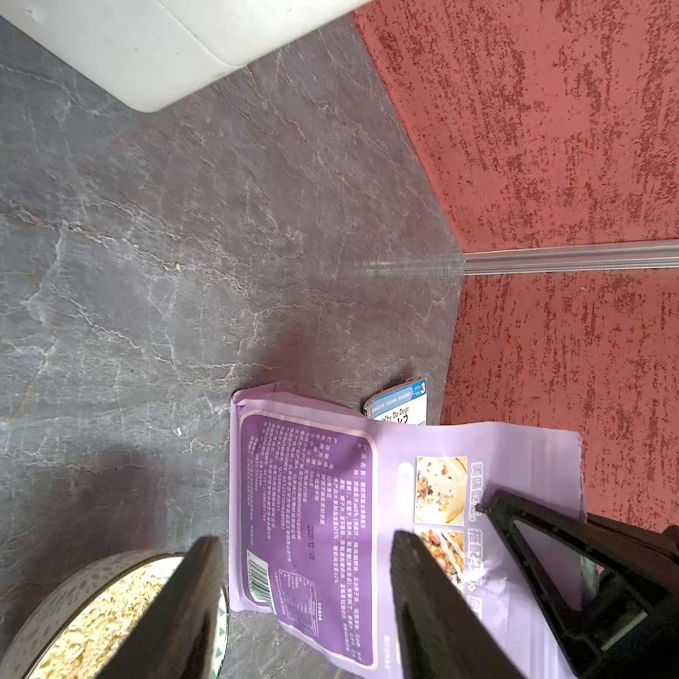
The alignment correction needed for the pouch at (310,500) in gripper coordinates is 2 mm right and 113 mm down.
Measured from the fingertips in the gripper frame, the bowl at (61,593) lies 110 mm left, 85 mm down and 42 mm forward.
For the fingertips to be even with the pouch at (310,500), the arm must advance 115 mm.
